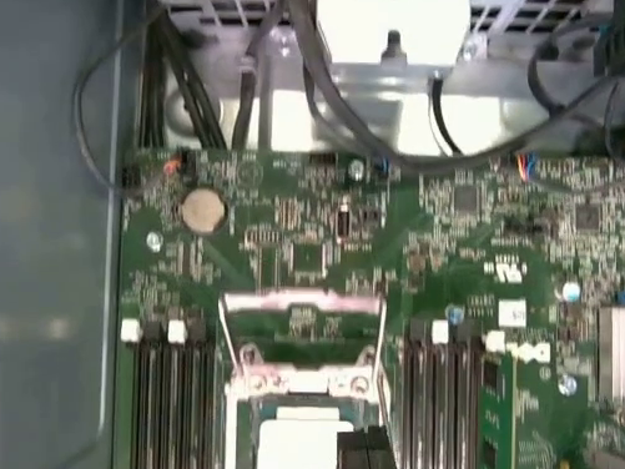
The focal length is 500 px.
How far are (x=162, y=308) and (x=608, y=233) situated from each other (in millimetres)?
213

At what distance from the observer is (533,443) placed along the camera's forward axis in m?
0.22

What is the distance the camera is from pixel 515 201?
23.0 cm

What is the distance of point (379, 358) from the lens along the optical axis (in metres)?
0.23

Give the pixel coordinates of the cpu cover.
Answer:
[302, 304]

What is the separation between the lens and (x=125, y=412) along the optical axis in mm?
229

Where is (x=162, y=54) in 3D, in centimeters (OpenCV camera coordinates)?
(-7.6, -9.2, 25.7)

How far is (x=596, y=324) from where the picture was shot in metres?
0.22

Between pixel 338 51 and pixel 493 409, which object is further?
pixel 493 409

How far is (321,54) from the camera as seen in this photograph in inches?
6.52

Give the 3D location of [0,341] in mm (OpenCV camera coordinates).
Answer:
(-97, 33, 157)

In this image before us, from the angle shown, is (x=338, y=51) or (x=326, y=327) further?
(x=326, y=327)

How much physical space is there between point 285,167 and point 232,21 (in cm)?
7.6

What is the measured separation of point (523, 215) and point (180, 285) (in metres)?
0.17

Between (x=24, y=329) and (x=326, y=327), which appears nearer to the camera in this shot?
(x=24, y=329)

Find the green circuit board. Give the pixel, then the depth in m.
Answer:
(438, 230), 0.231 m

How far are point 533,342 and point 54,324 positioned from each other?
0.20m

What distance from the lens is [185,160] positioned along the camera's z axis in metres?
0.22

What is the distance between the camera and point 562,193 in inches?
9.04
